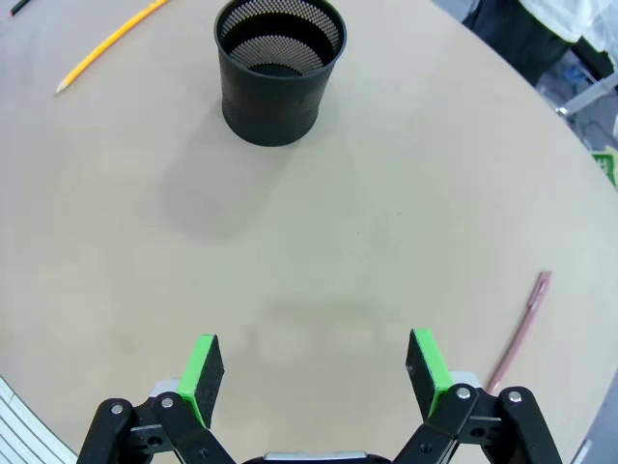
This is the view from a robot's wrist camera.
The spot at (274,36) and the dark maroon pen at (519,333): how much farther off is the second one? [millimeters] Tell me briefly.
47 mm.
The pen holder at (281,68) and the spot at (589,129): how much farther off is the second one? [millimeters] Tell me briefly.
1280 mm.
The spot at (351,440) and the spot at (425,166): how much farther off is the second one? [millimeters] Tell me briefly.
44 mm.
